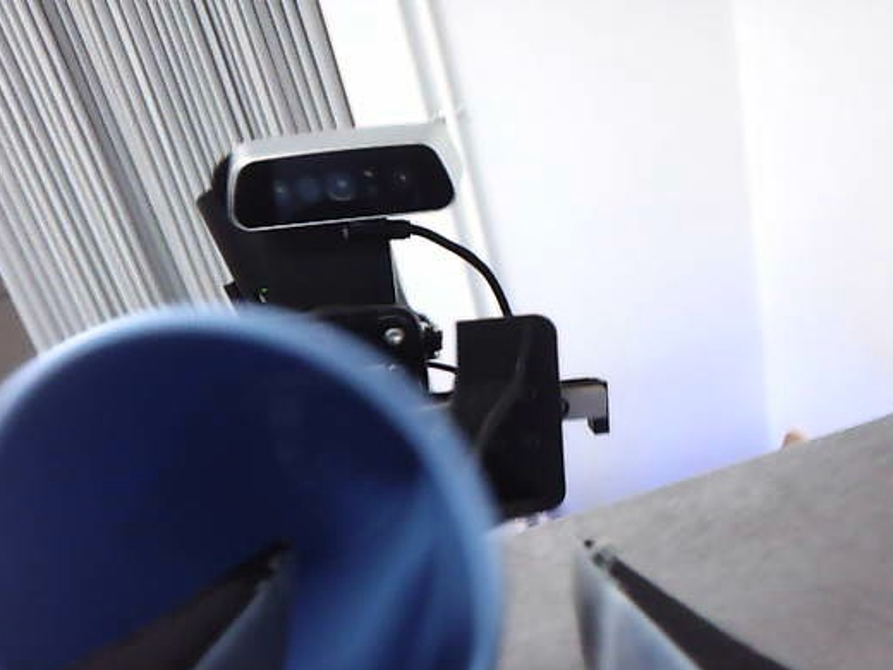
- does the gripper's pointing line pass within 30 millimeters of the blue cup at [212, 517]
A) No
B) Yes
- A
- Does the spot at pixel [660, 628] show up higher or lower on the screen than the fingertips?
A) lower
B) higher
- A
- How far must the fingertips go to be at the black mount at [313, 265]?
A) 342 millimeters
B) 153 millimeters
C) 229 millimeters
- B
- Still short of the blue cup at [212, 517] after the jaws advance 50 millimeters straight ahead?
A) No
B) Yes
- A
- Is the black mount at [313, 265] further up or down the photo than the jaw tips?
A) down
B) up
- B
